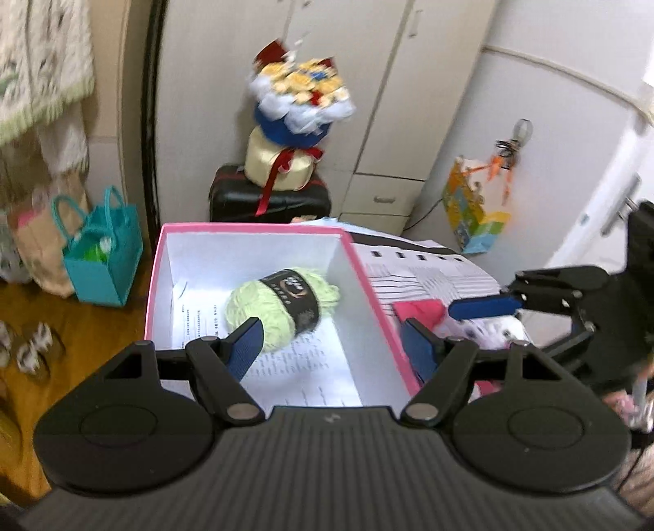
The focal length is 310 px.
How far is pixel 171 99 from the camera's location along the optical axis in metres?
0.727

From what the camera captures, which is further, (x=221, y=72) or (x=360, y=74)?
(x=360, y=74)

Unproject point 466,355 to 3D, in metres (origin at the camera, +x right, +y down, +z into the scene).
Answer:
(0.043, 0.033, 0.085)

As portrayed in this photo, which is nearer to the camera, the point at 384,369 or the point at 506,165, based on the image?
the point at 384,369

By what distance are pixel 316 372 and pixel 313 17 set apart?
0.883m

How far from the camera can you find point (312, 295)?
0.322 meters

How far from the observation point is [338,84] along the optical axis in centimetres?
67.2

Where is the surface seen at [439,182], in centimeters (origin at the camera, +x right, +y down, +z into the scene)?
(45.8, -28.9, 119.9)

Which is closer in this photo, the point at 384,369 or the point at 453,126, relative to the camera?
the point at 384,369

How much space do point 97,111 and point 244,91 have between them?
0.546 metres

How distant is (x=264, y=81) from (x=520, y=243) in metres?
0.819

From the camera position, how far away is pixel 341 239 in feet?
1.141

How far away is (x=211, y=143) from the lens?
34.18 inches

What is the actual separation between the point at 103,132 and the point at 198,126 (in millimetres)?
396

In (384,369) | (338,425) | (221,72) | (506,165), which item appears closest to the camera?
(338,425)

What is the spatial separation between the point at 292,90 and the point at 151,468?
2.280 feet

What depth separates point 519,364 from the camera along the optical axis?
0.072 m

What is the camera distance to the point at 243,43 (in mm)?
687

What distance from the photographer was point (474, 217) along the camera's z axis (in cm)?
82.0

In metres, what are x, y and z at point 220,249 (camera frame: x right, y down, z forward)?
(-0.120, -0.003, 0.321)

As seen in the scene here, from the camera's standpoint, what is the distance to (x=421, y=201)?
1.318 m

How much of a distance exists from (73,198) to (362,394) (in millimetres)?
1036

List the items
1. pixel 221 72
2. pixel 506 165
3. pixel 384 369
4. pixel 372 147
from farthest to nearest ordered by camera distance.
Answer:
pixel 372 147 → pixel 506 165 → pixel 221 72 → pixel 384 369
